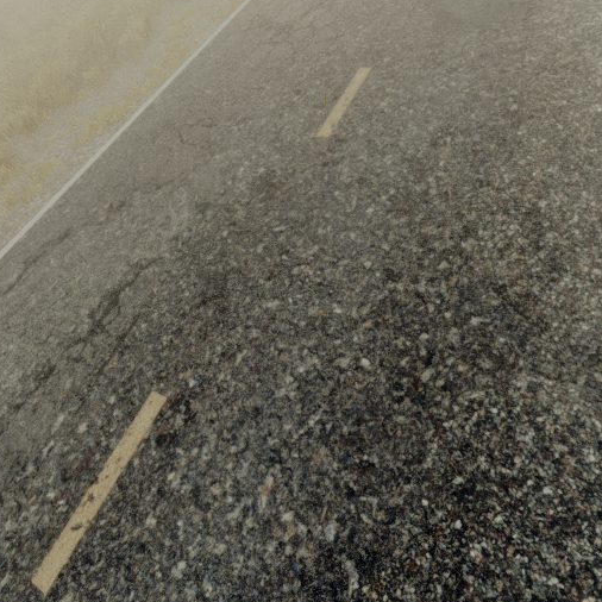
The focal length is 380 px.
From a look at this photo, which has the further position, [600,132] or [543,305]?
[600,132]

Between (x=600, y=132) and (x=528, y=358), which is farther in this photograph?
(x=600, y=132)

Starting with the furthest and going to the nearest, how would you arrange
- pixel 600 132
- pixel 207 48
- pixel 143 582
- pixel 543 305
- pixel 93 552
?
pixel 207 48 > pixel 600 132 > pixel 543 305 > pixel 93 552 > pixel 143 582

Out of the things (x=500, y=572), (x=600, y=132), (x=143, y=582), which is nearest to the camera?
(x=500, y=572)

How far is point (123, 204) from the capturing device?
4928 millimetres

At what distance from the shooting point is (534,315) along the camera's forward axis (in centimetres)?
295

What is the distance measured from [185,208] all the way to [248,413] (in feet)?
8.92

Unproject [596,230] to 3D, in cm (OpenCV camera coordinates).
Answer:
(245, -58, 327)

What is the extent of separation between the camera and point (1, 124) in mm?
7446

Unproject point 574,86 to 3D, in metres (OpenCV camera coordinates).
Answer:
(2.94, -2.31, 4.31)

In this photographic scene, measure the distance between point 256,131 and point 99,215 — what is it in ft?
7.66

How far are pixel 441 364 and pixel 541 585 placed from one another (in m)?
1.37

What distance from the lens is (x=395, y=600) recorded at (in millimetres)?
2142

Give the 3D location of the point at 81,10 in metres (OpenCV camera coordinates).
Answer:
(-6.34, -8.35, 11.09)

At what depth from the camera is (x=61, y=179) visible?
607 centimetres

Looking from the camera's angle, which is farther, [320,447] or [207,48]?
[207,48]

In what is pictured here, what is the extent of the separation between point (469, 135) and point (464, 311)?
7.25 feet

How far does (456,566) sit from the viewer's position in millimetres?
2185

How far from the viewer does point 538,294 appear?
3042 mm

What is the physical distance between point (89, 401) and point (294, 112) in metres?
4.25

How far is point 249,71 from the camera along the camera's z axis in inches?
242

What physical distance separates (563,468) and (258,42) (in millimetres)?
7387

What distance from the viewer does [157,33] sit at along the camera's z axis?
8.76m
